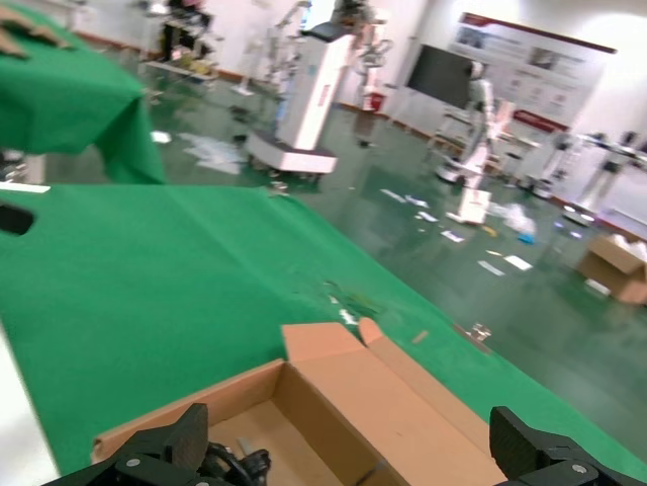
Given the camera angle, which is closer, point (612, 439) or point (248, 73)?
point (612, 439)

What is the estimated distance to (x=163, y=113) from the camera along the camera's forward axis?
11.725 feet

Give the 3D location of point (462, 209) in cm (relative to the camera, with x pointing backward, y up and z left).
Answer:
(-366.7, 33.9, -126.8)

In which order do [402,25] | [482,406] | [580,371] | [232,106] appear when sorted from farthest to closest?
1. [402,25]
2. [232,106]
3. [580,371]
4. [482,406]

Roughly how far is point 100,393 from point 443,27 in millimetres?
6475

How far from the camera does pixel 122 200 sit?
2.091 ft

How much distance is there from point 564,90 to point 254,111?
3893 millimetres

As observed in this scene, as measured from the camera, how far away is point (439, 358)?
1.900 ft

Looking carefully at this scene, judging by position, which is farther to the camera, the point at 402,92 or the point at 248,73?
the point at 402,92

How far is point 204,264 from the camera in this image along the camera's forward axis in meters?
0.57

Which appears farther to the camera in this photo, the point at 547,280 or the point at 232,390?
the point at 547,280

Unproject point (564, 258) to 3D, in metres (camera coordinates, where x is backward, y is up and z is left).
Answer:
(-3.706, -0.123, -2.253)

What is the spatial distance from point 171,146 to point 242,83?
8.511ft

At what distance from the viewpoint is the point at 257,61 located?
515.1cm

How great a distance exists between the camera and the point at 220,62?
5.03 m

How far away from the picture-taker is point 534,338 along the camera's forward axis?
2.38 metres

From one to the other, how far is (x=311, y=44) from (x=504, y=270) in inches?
87.75

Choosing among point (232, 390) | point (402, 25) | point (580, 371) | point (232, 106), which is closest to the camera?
point (232, 390)

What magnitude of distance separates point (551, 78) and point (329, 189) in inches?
146.47

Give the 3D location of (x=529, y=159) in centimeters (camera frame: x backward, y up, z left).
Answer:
(-525.1, 114.9, -271.6)

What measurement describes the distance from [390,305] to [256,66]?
5236mm

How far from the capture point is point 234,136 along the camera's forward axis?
3.77m

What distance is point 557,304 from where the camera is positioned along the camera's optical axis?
115.25 inches
